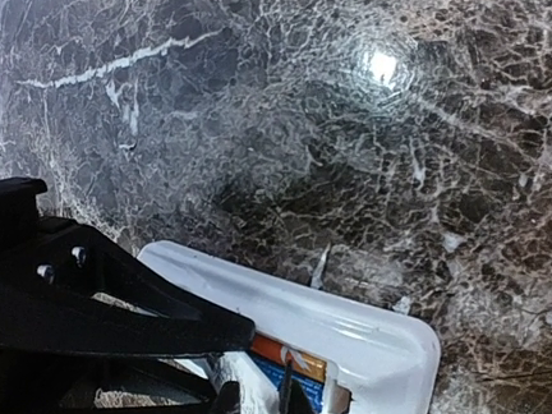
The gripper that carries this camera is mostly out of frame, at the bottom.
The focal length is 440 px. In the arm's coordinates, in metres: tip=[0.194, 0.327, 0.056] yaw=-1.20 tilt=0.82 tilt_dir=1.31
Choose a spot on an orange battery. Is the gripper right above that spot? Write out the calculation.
Orange battery: pixel (272, 350)
Going straight down, the gripper lands at: (331, 357)
Error right in the picture ≈ -0.020 m
Error up in the picture ≈ -0.003 m
Picture right, in the arm's axes = (cos(yaw), sin(yaw)) = (cos(-1.20), sin(-1.20)) = (0.362, -0.932)
Picture up, in the arm's axes = (-sin(yaw), cos(yaw)) = (0.932, 0.362)
Move = error right × picture right + error up × picture up = -0.020 × (0.362, -0.932) + (-0.003) × (0.932, 0.362) = (-0.010, 0.018) m
New position = tip + move = (0.194, 0.327) + (-0.010, 0.018) = (0.184, 0.345) m
Length of the move = √((-0.010)² + 0.018²) = 0.021 m
Lined up (within 0.02 m)? 0.021 ≥ 0.02, so no
